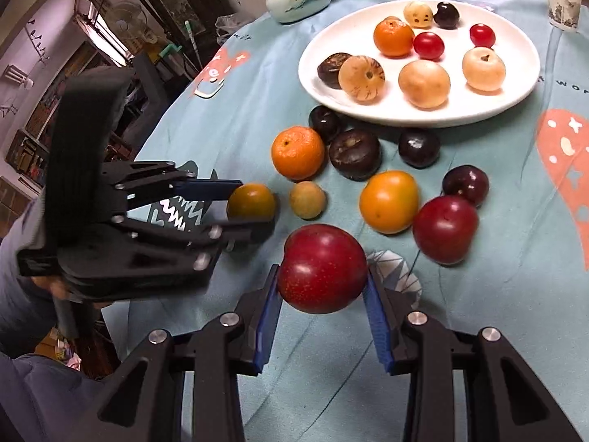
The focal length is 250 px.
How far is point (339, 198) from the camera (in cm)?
19.3
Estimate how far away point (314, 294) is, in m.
0.097
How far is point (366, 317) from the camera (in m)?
0.149
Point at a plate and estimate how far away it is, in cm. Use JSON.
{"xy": [351, 33], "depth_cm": 27.6}
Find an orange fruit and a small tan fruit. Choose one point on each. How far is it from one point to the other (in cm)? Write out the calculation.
Orange fruit: pixel (299, 149), depth ≈ 19.2 cm
Small tan fruit: pixel (306, 197), depth ≈ 18.1 cm
Difference in the image plane ≈ 3.8 cm
Depth difference = 19.2 − 18.1 = 1.1 cm
Straight-line distance = √(difference in the image plane² + depth difference²) = √(3.8² + 1.1²) = 4.0 cm
